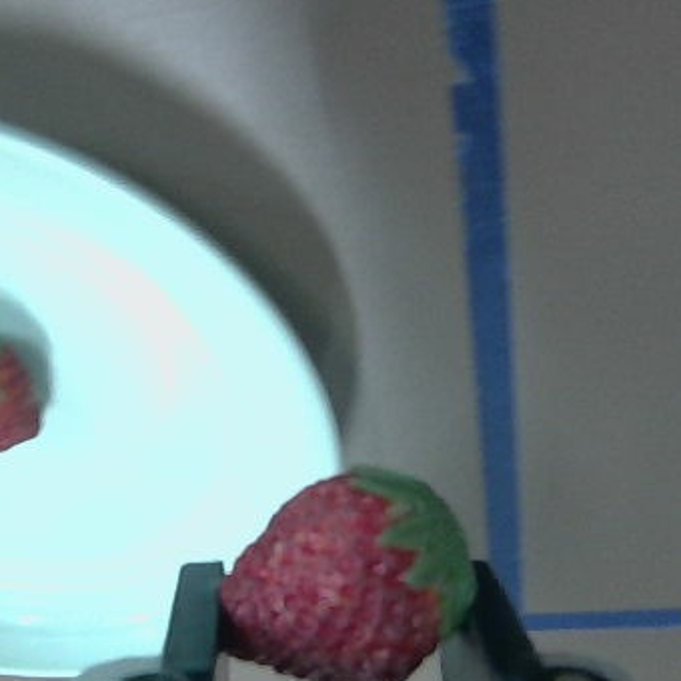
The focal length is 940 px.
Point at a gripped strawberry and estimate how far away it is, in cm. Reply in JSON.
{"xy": [359, 577], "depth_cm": 12.7}
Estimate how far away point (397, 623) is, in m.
0.127
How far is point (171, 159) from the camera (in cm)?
20.0
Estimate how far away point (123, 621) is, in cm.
29.4
